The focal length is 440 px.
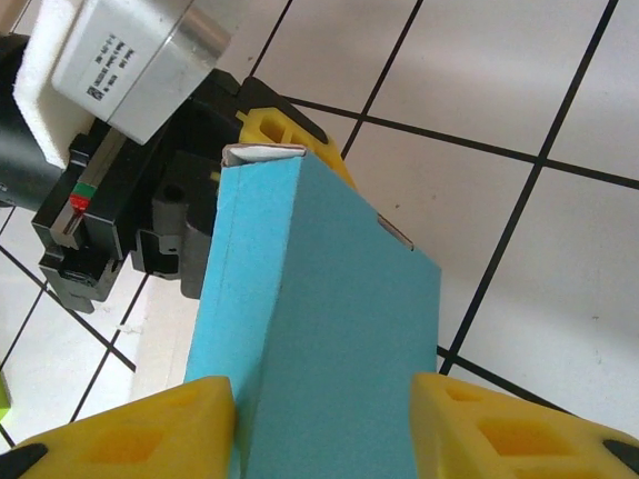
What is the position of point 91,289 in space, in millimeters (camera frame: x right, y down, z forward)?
(-70, 15, 132)

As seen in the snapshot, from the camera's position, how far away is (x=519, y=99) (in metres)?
0.22

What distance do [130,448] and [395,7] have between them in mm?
278

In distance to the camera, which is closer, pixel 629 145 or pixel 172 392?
pixel 172 392

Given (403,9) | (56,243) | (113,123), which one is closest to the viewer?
(113,123)

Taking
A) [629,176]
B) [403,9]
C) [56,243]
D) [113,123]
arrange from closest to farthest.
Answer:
1. [113,123]
2. [56,243]
3. [629,176]
4. [403,9]

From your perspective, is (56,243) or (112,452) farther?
(56,243)

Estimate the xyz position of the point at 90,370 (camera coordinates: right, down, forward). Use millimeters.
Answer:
(-157, 90, 295)

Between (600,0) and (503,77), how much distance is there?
5.5cm

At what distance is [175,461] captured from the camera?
2.38 inches

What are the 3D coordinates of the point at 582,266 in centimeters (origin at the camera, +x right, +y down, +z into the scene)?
(11.2, 1.1, 18.7)

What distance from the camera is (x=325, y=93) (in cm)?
27.5

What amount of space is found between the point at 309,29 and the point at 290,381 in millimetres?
261

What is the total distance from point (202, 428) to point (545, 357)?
0.16 m

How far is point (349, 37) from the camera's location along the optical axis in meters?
0.28

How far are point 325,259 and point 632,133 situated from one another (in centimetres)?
16.1

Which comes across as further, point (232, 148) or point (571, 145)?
point (571, 145)

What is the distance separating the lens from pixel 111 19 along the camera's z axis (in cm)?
7.5

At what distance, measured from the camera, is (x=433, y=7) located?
0.26 metres

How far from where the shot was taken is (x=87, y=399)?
28.8cm

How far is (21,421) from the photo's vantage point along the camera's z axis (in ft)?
1.02

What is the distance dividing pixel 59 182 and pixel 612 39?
0.795ft

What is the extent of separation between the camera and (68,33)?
8.0 cm
